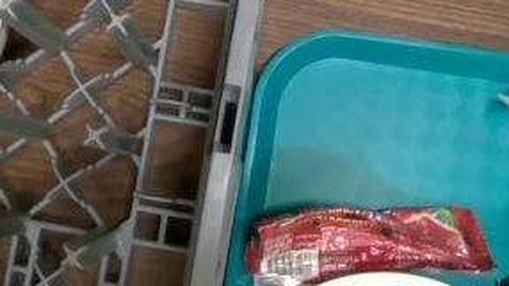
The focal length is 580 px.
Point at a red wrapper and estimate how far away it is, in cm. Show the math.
Pixel: (312, 246)
Edge pixels: (247, 256), (479, 232)
Size in pixels = √((479 - 247)² + (256 - 232)²) = 233 px
Physical size ≈ 13.2 cm
Distance from the camera = focal length · physical size / size in pixels = 580 · 13.2 / 233 = 32.9 cm
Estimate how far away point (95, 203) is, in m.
0.332
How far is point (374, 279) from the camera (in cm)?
31.1
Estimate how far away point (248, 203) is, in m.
0.329
